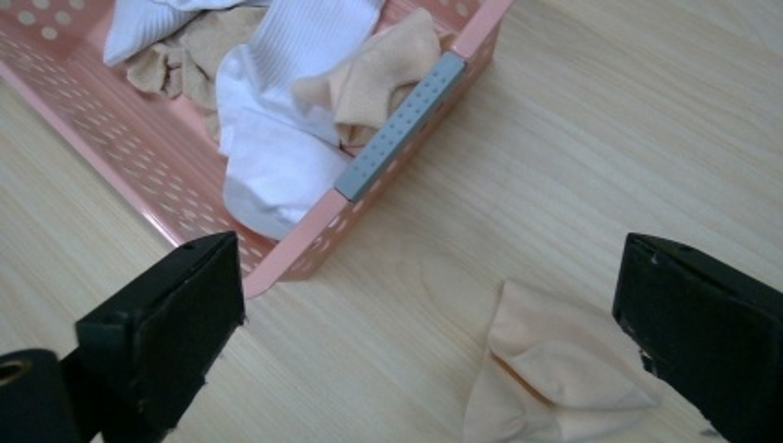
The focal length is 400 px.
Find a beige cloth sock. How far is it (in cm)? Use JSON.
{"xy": [564, 388], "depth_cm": 19.5}
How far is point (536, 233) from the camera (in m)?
0.235
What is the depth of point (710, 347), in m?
0.066
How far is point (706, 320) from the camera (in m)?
0.066
